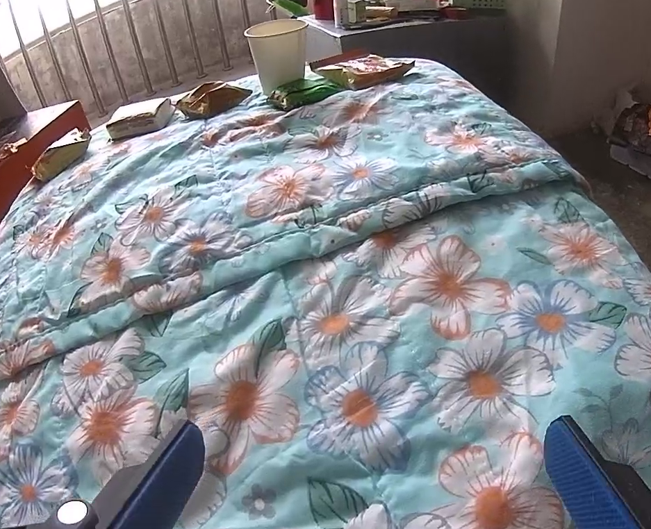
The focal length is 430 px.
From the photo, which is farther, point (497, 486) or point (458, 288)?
point (458, 288)

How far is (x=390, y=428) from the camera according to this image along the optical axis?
0.639 ft

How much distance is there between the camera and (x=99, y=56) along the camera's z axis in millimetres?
1864

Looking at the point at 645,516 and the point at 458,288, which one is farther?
the point at 458,288

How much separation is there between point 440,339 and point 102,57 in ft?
7.859

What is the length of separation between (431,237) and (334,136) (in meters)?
0.153

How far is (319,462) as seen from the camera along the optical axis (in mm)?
185

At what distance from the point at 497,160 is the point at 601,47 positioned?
1295 mm

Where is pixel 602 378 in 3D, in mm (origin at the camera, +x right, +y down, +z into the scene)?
(143, 57, 182)

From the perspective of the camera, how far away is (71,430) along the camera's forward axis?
0.706 ft

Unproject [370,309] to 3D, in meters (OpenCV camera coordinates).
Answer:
(0.026, 0.026, 0.248)

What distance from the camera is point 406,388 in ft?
0.690

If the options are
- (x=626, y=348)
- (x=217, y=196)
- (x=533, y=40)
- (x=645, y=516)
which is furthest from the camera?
(x=533, y=40)

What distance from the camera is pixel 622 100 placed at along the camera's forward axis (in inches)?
47.20

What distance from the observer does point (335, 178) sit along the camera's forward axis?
328 mm

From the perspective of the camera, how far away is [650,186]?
1053 millimetres

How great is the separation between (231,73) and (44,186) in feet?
6.353

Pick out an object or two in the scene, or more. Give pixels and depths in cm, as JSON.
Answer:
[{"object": "floral bed", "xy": [346, 309], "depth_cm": 25.3}, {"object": "paper cup", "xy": [275, 50], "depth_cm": 43.7}]
